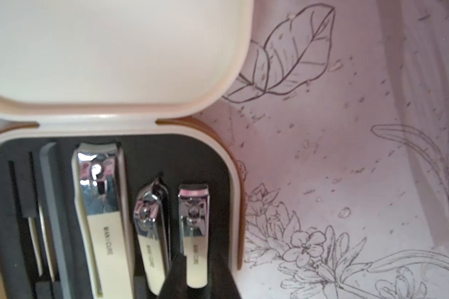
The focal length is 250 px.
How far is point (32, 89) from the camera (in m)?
0.085
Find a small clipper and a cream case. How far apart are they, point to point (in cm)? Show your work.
Small clipper: pixel (193, 196), depth ~ 10.1 cm
Cream case: pixel (76, 22), depth ~ 8.0 cm
Gap in the image plane ~ 6.9 cm
Depth gap = 10.1 - 8.0 = 2.1 cm
Distance = sqrt(gap in the image plane**2 + depth gap**2) = sqrt(6.9**2 + 2.1**2) = 7.2 cm
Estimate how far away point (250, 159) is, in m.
0.117
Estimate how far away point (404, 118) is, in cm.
11.9
